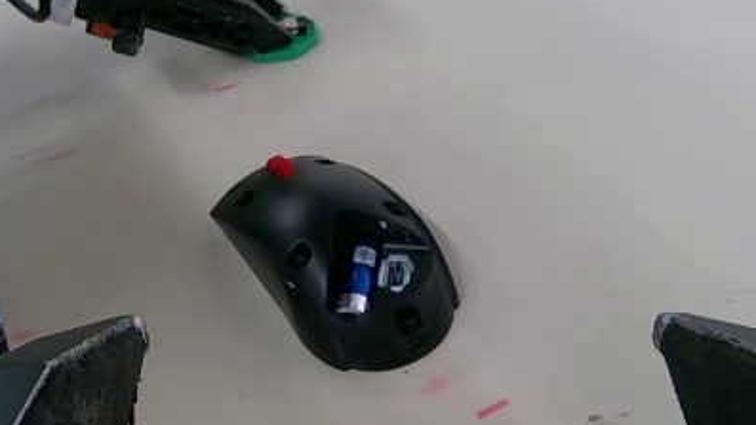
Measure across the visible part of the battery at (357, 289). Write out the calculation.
True size: about 2.4 cm
Endpoints: (350, 314), (370, 247)
Apparent size = sqrt((370 - 350)^2 + (314 - 247)^2) = 70 px
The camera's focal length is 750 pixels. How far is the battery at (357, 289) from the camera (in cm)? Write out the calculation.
Depth = focal length * true size / apparent size = 750 * 2.4 / 70 = 25.7 cm
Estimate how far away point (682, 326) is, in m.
0.097
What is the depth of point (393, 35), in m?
0.395
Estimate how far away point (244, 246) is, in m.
0.276
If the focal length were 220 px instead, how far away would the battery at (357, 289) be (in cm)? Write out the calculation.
Depth = focal length * true size / apparent size = 220 * 2.4 / 70 = 7.5 cm
